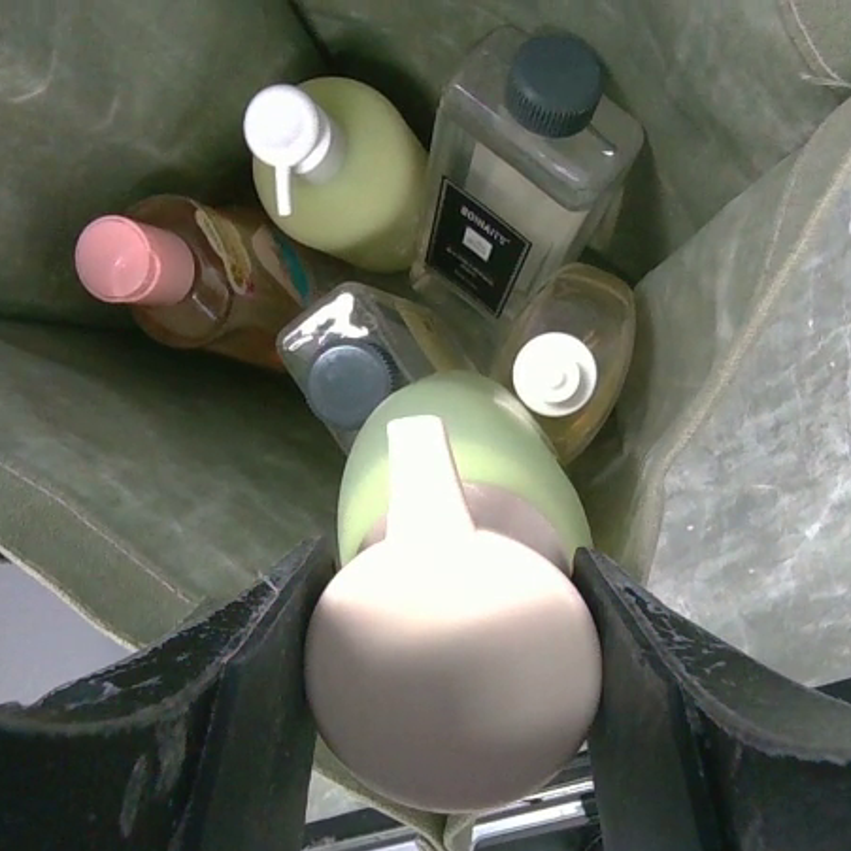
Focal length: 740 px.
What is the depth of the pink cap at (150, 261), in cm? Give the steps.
True size: about 4.2 cm
Edges: (75, 257), (196, 264)
Size in pixels = sqrt((196 - 75)^2 + (264 - 257)^2) = 121 px
Distance from the camera = focal length * true size / size in pixels = 740 * 4.2 / 121 = 25.7 cm
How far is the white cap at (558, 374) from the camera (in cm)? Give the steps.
True size: about 3.0 cm
Edges: (512, 374), (597, 374)
Size in pixels = 597 - 512 = 85 px
Distance from the camera = focal length * true size / size in pixels = 740 * 3.0 / 85 = 26.1 cm
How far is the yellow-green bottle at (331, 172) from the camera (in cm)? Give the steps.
True size: about 7.5 cm
Edges: (322, 250), (342, 78)
Size in pixels = sqrt((342 - 322)^2 + (250 - 78)^2) = 173 px
Distance from the camera = focal length * true size / size in pixels = 740 * 7.5 / 173 = 32.1 cm
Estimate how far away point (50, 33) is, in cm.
21.4
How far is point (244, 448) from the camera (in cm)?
31.2
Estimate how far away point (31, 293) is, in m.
0.29
